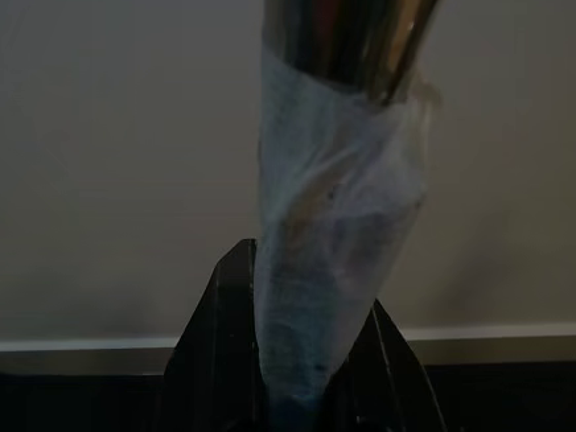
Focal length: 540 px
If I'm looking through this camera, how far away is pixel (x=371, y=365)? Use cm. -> In camera coordinates, pixel (x=371, y=365) has a depth of 7.0 cm.
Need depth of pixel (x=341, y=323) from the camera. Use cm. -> Pixel (x=341, y=323) is at a depth of 6.2 cm.
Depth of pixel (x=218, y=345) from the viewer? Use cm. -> Looking through the camera, pixel (x=218, y=345) is about 6.9 cm away.
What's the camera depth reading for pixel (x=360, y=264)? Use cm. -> Pixel (x=360, y=264) is at a depth of 5.9 cm.
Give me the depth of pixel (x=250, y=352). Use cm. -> Looking through the camera, pixel (x=250, y=352) is about 6.8 cm away.
